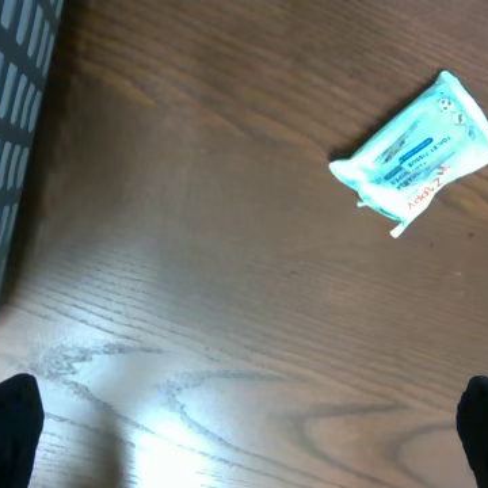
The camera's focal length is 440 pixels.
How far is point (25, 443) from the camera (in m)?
0.10
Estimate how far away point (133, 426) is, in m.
0.36
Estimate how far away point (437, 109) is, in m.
0.34
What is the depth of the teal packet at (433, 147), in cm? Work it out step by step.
Actual span: about 11.9 cm
Endpoints: (365, 205), (481, 109)
Span in the image = sqrt((481 - 365)^2 + (205 - 109)^2) = 151 px
Distance from the camera = focal length * actual span / span in the image = 440 * 11.9 / 151 = 34.7 cm
